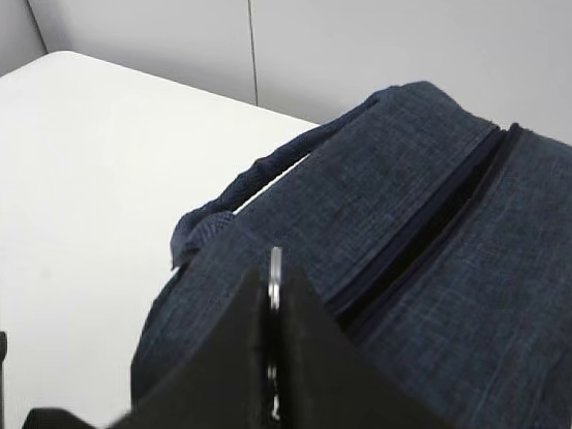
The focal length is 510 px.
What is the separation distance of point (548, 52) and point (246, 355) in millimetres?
467

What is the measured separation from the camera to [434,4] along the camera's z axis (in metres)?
0.479

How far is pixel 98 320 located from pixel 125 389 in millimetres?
70

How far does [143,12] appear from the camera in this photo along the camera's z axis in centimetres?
71.1

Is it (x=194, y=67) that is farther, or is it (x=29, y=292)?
(x=194, y=67)

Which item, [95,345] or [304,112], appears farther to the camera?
[304,112]

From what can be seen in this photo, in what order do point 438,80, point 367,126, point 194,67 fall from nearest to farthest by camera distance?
point 367,126 < point 438,80 < point 194,67

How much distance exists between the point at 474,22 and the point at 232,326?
464 mm

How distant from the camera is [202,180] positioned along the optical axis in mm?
538

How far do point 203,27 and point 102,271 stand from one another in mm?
372

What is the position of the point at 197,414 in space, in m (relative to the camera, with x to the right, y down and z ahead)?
(-0.012, 0.026, 0.067)

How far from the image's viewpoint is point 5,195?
0.543 m

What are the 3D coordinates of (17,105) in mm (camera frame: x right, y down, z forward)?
(-369, -149, 689)

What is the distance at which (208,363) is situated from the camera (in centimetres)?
8.0

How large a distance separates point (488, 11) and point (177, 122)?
1.197 ft

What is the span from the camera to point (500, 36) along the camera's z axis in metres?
0.464

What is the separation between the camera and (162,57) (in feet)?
2.456

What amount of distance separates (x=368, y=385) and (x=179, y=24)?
2.273ft

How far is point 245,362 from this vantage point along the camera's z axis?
81 millimetres

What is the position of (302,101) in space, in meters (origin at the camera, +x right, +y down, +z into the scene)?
(0.021, -0.146, 0.651)

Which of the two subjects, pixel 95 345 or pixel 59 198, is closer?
pixel 95 345

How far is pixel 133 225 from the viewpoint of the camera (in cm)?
49.3

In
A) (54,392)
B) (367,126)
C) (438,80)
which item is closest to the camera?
(367,126)
